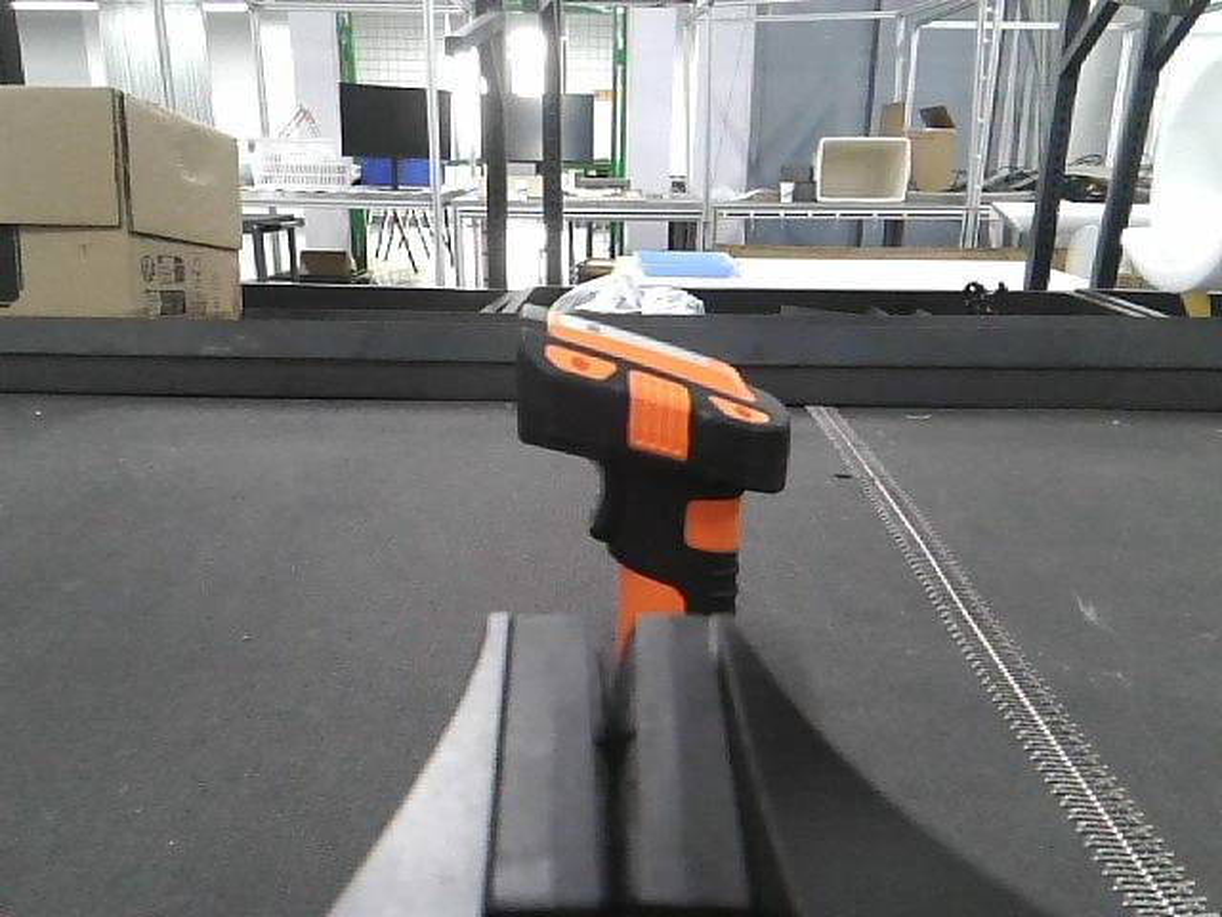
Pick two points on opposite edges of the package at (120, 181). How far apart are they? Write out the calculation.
Real size ≈ 21.6 cm
Opposite edges: (120, 94), (120, 316)
Apparent size = 316 − 94 = 222 px
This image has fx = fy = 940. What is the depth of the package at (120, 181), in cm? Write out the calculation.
Distance = focal length × real size ÷ apparent size = 940 × 21.6 ÷ 222 = 91.5 cm
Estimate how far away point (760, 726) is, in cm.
9.5
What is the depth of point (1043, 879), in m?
0.330
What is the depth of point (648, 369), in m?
0.310
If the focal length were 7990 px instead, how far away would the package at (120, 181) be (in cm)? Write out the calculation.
Distance = focal length × real size ÷ apparent size = 7990 × 21.6 ÷ 222 = 777.4 cm
